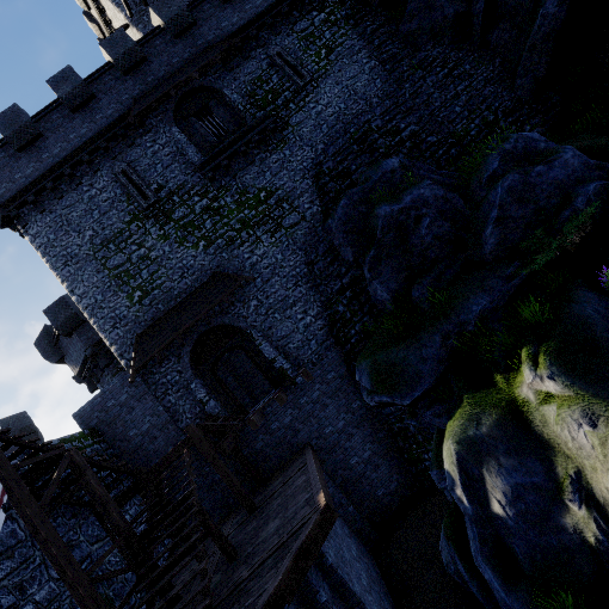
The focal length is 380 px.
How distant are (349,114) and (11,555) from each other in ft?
63.7

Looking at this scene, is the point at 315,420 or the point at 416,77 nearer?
the point at 315,420

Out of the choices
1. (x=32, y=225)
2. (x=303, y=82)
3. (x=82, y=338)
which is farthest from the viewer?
(x=82, y=338)

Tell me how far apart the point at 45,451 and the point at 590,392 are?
12000 mm

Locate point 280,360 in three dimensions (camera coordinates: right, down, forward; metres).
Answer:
(-1.05, 2.26, 15.62)

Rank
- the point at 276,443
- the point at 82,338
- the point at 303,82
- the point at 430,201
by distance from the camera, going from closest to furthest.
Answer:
the point at 430,201 → the point at 276,443 → the point at 303,82 → the point at 82,338

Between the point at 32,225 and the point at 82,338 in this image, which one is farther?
the point at 82,338

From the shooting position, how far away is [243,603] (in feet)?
23.8

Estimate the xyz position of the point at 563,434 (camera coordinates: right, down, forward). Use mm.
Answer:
(5083, 2557, 7983)

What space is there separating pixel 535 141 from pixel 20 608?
19030mm

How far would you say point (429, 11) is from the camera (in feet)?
58.8

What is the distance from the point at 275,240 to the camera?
16.7 m

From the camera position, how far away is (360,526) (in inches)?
556

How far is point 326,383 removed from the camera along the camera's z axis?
15.7 meters

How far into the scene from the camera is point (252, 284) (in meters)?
16.3

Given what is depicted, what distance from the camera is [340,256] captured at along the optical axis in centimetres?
1574

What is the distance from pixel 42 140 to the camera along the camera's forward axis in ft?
54.3

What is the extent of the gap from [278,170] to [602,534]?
15.7 meters

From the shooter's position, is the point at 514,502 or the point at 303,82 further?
the point at 303,82

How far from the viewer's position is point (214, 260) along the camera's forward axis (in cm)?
1640

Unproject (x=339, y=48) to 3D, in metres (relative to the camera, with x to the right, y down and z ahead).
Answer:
(1.66, -12.44, 18.38)

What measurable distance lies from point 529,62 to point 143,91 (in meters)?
17.0

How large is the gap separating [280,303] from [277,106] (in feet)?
30.9
